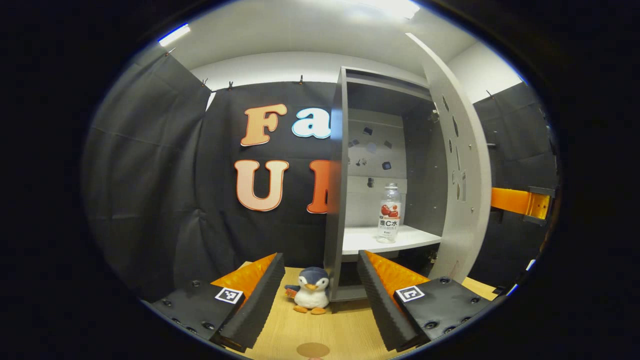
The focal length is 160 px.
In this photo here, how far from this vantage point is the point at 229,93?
83.9 cm

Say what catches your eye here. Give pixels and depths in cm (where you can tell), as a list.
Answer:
- clear bottle (389, 212)
- plush penguin (311, 295): 42.1 cm
- round brown coaster (313, 349)
- grey cabinet (336, 165)
- door (462, 165)

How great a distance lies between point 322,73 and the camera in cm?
94.6

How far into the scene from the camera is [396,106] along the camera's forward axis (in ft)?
1.95

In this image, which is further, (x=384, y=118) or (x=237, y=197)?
(x=237, y=197)

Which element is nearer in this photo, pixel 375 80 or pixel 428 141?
pixel 375 80

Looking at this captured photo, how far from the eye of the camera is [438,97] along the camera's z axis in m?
0.38

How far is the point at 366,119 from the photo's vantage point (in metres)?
0.72

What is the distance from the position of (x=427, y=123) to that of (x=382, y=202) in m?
0.42

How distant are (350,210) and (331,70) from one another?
115.2 centimetres

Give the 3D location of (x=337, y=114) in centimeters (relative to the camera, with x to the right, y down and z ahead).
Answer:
(4.8, -25.1, 47.7)

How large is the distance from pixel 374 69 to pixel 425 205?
4.083ft

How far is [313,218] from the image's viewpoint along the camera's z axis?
829 mm

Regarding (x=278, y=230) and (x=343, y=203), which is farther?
(x=278, y=230)

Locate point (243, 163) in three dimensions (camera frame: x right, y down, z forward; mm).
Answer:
(-443, -125, 826)

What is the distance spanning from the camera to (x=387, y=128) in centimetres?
71.7

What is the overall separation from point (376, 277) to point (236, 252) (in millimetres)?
1030

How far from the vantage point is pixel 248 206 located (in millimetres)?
817
